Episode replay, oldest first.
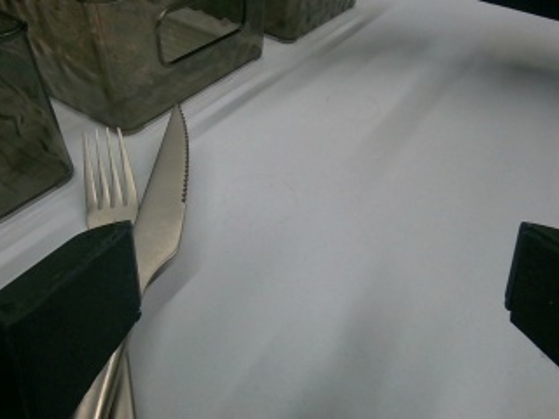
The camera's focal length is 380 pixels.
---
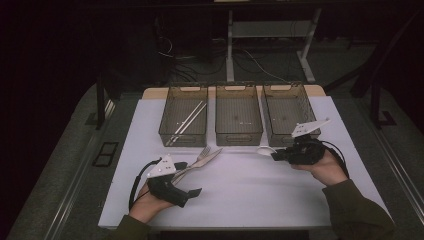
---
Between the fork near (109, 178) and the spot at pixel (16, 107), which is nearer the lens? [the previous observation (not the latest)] The spot at pixel (16, 107)
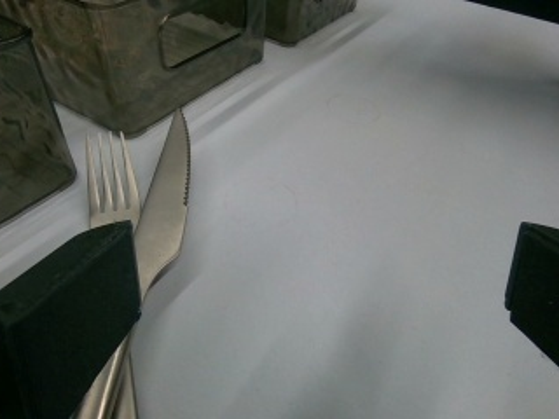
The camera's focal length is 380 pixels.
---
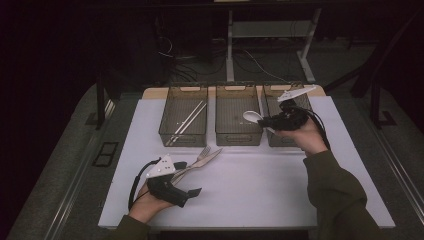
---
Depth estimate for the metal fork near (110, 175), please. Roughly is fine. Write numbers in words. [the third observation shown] Twenty-one centimetres
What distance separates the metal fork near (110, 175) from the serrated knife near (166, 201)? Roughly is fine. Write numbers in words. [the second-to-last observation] Five centimetres
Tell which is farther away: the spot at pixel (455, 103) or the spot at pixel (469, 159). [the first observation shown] The spot at pixel (455, 103)
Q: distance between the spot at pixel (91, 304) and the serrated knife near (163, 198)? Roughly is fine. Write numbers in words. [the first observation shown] Eleven centimetres
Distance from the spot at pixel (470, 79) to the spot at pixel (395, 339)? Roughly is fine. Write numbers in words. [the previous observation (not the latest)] Twenty-seven centimetres
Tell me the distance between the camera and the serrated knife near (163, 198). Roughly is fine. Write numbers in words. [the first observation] Eighteen centimetres
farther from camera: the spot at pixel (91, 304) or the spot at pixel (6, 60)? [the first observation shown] The spot at pixel (6, 60)
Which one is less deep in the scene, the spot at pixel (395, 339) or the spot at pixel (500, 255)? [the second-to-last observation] The spot at pixel (395, 339)
